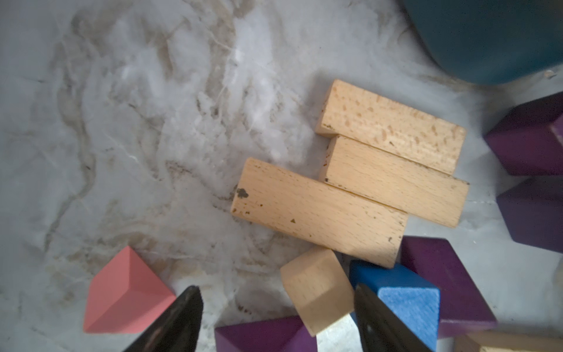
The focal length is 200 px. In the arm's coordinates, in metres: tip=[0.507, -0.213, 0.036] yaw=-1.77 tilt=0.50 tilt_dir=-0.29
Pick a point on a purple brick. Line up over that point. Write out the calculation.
Purple brick: pixel (265, 335)
Going straight down, the gripper lands at: (277, 279)
Error right in the image ≈ -0.007 m
Error up in the image ≈ -0.022 m
Image right, in the arm's axes = (cos(yaw), sin(yaw)) = (cos(-1.77), sin(-1.77)) = (-0.198, -0.980)
Image up, in the arm's axes = (-sin(yaw), cos(yaw)) = (0.980, -0.198)
Move = error right × image right + error up × image up = -0.007 × (-0.198, -0.980) + (-0.022) × (0.980, -0.198) = (-0.020, 0.011) m
New position = tip + move = (0.507, -0.213) + (-0.020, 0.011) = (0.487, -0.202) m
Distance to move = √((-0.020)² + 0.011²) = 0.023 m
Lined up already (within 0.02 m)? 0.023 ≥ 0.02, so no
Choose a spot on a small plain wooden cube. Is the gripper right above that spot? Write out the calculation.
Small plain wooden cube: pixel (317, 289)
Going straight down, the gripper lands at: (277, 279)
Error right in the image ≈ 0.017 m
Error up in the image ≈ 0.005 m, after correcting for the viewing angle (in raw pixels, the point is below the landing spot)
Image right, in the arm's axes = (cos(yaw), sin(yaw)) = (cos(-1.77), sin(-1.77)) = (-0.198, -0.980)
Image up, in the arm's axes = (-sin(yaw), cos(yaw)) = (0.980, -0.198)
Move = error right × image right + error up × image up = 0.017 × (-0.198, -0.980) + 0.005 × (0.980, -0.198) = (0.002, -0.018) m
New position = tip + move = (0.507, -0.213) + (0.002, -0.018) = (0.509, -0.231) m
Distance to move = √(0.002² + (-0.018)²) = 0.018 m
Lined up (within 0.02 m)? 0.018 < 0.02, so yes
